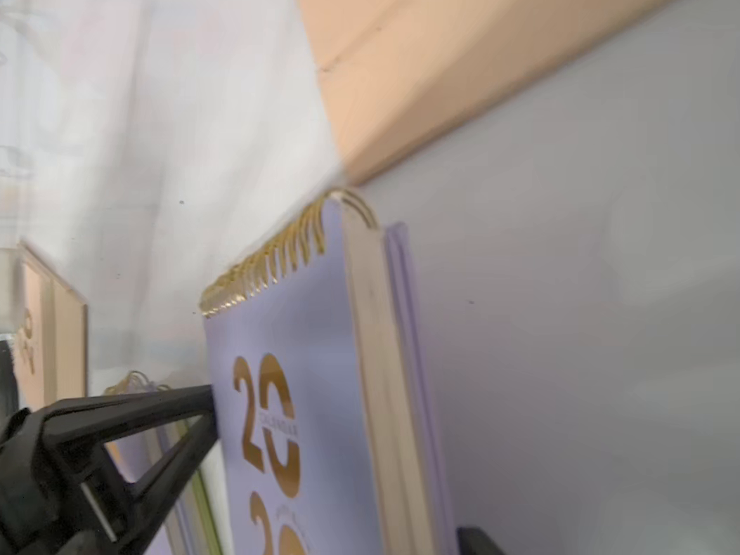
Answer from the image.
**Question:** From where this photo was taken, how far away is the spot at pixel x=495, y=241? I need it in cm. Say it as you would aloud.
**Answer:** Thirteen centimetres

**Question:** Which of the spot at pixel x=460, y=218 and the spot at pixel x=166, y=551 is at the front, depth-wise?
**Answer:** The spot at pixel x=460, y=218

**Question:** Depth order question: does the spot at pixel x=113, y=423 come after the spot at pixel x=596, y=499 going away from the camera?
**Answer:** Yes

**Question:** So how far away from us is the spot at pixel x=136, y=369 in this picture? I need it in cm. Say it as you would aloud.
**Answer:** Twenty-eight centimetres

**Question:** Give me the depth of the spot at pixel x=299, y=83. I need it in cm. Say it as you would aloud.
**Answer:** Seventeen centimetres

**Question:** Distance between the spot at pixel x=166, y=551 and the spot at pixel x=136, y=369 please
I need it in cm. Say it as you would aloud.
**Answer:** Eleven centimetres

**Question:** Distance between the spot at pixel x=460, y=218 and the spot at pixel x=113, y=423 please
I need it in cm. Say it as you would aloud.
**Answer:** Fifteen centimetres

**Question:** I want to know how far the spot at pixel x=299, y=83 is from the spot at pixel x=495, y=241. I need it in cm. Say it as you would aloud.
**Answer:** Nine centimetres

